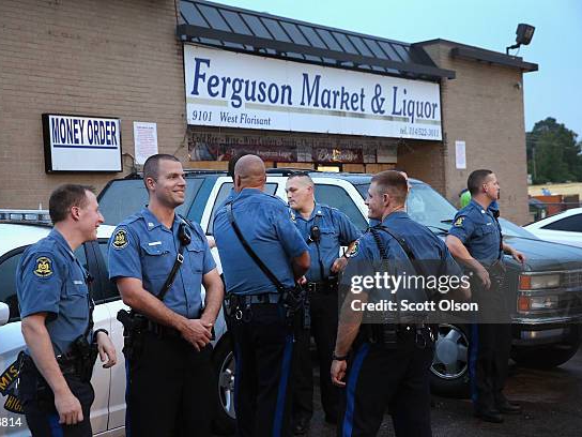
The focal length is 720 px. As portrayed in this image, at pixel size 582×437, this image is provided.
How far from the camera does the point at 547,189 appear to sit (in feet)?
167

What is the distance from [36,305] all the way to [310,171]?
4.56 meters

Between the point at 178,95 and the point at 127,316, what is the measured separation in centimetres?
844

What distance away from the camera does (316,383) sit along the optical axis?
733cm

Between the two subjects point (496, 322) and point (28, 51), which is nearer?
point (496, 322)

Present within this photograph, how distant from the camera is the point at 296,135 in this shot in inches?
565

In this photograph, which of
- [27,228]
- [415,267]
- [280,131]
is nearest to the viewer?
[415,267]

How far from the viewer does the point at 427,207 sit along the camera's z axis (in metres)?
7.67

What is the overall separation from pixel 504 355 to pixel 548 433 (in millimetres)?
671

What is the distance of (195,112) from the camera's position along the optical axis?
39.5 feet

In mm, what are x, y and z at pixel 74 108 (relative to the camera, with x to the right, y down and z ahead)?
(-3152, -1596, 10434)

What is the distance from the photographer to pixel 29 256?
10.9 feet

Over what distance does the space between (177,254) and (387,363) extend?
1.27 meters

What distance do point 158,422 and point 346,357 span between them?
1053 mm

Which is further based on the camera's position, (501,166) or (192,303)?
(501,166)

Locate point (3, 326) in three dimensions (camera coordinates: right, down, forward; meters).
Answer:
(-1.60, 0.60, 3.99)

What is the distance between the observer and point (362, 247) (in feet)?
12.7

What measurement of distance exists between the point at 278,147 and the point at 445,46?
577 cm

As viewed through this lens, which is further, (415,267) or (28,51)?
(28,51)

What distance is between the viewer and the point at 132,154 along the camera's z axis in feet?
36.8

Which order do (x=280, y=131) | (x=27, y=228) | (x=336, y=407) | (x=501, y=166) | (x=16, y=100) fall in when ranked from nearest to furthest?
(x=27, y=228) → (x=336, y=407) → (x=16, y=100) → (x=280, y=131) → (x=501, y=166)

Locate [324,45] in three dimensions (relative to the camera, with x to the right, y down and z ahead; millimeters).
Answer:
(722, -3706, 15467)

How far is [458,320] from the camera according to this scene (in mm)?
6106
